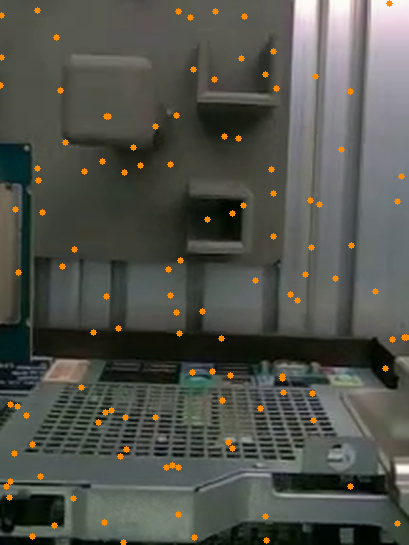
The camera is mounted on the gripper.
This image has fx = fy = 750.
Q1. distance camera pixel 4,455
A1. Approximately 10.0 inches.

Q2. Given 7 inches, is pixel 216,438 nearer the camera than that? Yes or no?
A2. No.

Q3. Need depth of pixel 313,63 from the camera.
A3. It's about 15.0 inches away.

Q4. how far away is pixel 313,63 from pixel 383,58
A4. It comes to 1.4 inches.

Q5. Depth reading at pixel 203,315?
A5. About 15.7 inches.

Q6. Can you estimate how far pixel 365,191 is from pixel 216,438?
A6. They're about 6.7 inches apart.

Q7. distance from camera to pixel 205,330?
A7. Around 15.7 inches.

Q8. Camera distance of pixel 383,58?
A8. Around 15.0 inches.

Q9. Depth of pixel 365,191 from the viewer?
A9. Somewhere near 15.4 inches.

